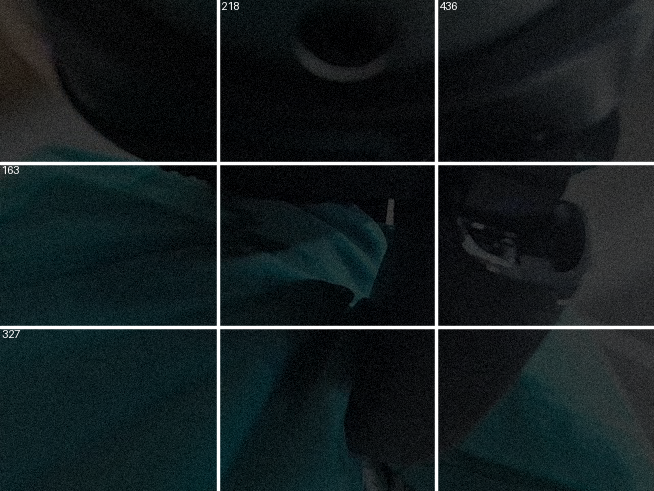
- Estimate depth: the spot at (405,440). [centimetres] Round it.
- roughly 7 cm
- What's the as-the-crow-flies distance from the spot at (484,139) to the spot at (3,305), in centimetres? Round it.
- roughly 11 cm
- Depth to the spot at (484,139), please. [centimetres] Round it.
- roughly 5 cm
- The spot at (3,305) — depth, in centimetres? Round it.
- roughly 8 cm
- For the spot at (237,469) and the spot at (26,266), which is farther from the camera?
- the spot at (26,266)
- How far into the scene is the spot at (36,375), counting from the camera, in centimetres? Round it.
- roughly 6 cm
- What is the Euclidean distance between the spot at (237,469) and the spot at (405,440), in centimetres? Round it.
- roughly 3 cm
